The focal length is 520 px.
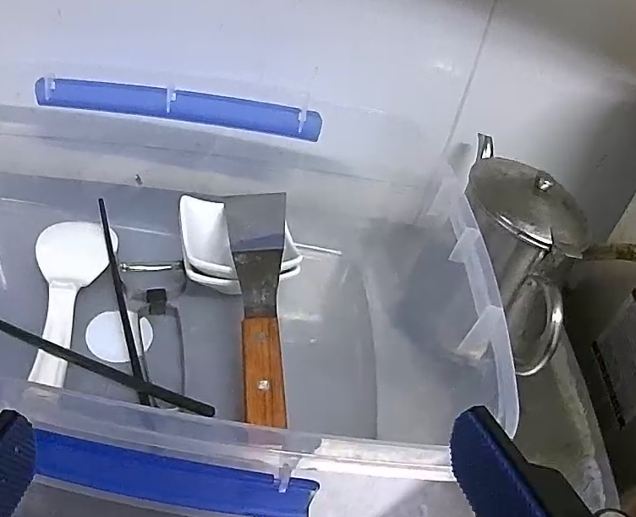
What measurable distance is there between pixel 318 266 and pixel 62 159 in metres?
0.261

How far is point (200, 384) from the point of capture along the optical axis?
363mm

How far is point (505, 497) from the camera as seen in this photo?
0.089 meters

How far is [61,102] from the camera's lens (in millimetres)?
398

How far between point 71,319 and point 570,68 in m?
0.475

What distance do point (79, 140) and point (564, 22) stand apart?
1.463ft

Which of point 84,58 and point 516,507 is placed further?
point 84,58

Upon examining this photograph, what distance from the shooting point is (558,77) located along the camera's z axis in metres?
0.416

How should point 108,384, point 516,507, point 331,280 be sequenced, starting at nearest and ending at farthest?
point 516,507 < point 108,384 < point 331,280

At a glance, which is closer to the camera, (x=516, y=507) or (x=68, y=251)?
(x=516, y=507)

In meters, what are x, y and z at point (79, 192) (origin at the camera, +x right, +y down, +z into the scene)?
(-0.224, -0.064, 0.456)

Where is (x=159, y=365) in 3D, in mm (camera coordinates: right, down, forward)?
(-116, 79, 369)

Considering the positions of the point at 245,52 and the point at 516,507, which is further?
the point at 245,52

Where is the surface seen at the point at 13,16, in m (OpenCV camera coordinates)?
(-0.250, -0.212, 0.355)

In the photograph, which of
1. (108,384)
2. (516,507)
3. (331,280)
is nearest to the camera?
(516,507)

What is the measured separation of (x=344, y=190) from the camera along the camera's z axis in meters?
0.480

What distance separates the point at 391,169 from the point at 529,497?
0.405 meters

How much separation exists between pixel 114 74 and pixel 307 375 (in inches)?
11.69

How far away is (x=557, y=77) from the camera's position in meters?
0.416

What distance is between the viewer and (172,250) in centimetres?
45.1

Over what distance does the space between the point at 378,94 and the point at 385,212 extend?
4.61 inches

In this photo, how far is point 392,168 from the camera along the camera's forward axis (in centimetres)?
46.7

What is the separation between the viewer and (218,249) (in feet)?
1.348
